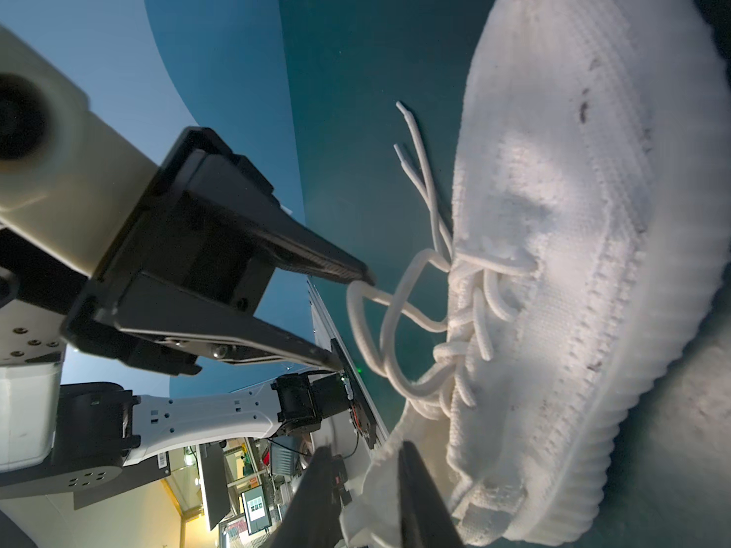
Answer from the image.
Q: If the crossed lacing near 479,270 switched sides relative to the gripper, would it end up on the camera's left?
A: yes
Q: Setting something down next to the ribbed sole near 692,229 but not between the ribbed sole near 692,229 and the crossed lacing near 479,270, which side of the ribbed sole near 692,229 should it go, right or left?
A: right
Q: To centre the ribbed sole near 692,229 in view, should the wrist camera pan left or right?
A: right
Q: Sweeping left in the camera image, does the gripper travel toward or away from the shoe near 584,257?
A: away from
